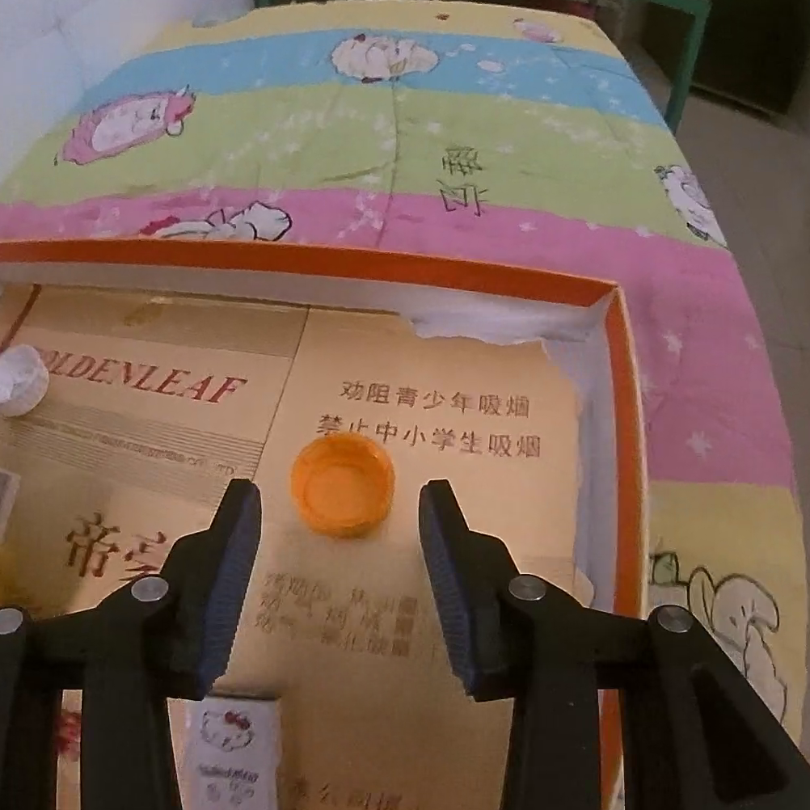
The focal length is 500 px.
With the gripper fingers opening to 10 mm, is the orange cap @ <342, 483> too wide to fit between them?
Yes.
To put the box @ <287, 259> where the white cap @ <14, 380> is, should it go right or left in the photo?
left
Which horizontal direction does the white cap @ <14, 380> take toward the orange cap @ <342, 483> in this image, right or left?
right
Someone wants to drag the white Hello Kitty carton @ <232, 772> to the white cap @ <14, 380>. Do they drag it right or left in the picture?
left
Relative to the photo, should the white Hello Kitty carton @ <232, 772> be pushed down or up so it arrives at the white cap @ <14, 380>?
up
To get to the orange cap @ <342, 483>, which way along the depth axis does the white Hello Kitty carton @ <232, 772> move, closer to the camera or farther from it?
farther
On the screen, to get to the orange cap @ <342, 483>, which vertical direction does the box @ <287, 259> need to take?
down
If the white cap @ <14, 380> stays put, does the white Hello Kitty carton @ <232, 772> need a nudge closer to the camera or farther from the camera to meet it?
farther
